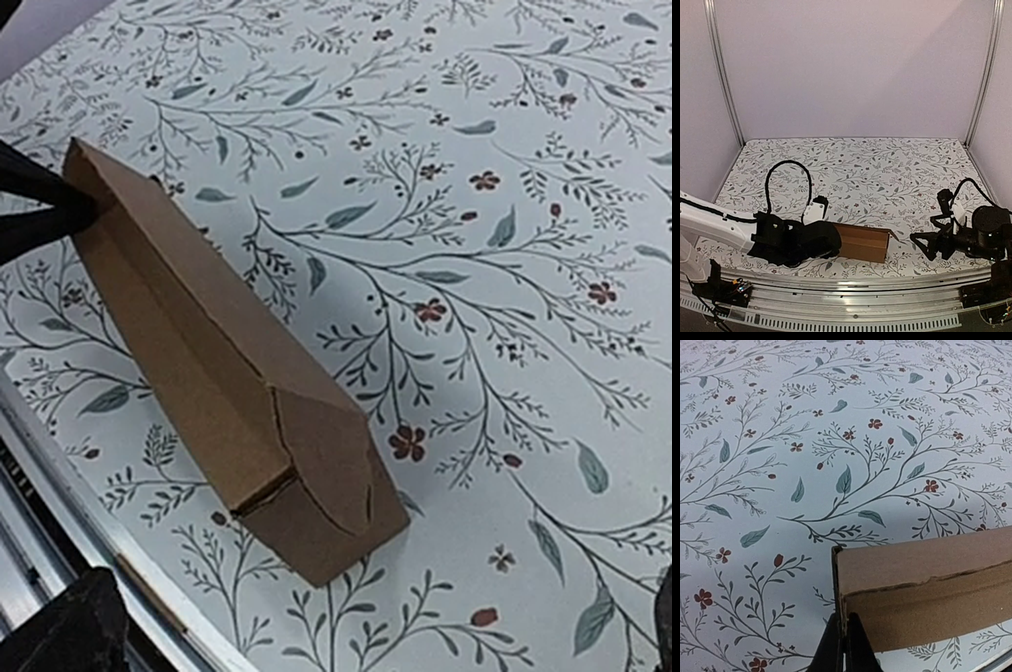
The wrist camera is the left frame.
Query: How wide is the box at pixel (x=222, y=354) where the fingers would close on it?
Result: 2.2 in
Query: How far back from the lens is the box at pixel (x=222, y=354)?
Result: 8.5 in
